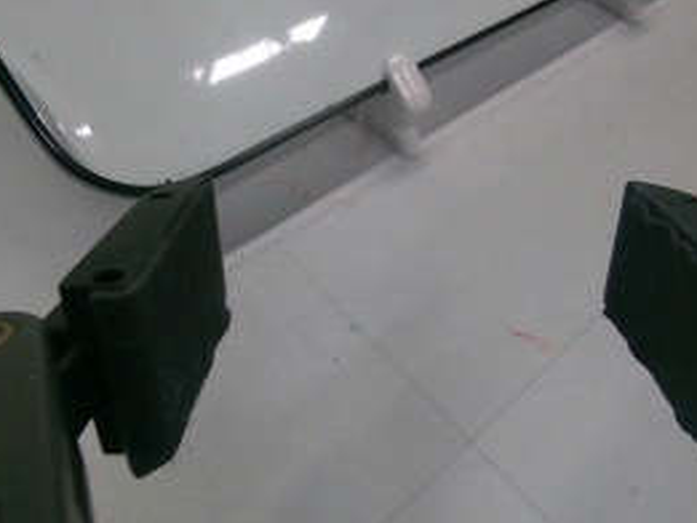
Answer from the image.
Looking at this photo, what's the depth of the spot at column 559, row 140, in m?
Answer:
Approximately 0.244 metres.
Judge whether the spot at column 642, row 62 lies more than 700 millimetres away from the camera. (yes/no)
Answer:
No.
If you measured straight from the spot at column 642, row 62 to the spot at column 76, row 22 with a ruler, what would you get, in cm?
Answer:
Approximately 25.4 centimetres.
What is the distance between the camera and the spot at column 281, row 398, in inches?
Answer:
Approximately 6.7 inches.
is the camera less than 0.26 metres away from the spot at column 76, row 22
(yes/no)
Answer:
Yes.
